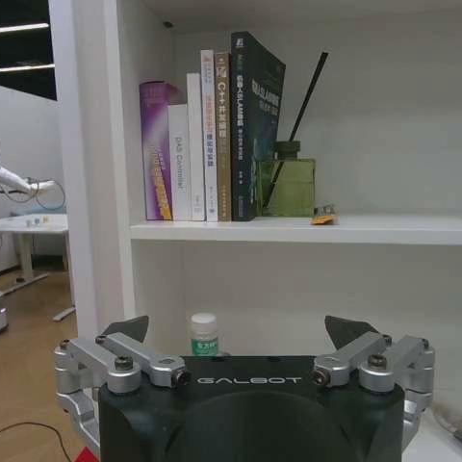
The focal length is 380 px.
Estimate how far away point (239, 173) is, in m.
0.539
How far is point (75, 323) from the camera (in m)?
2.892
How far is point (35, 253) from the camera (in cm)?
451.0
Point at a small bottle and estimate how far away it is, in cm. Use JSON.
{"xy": [204, 329], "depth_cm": 55.9}
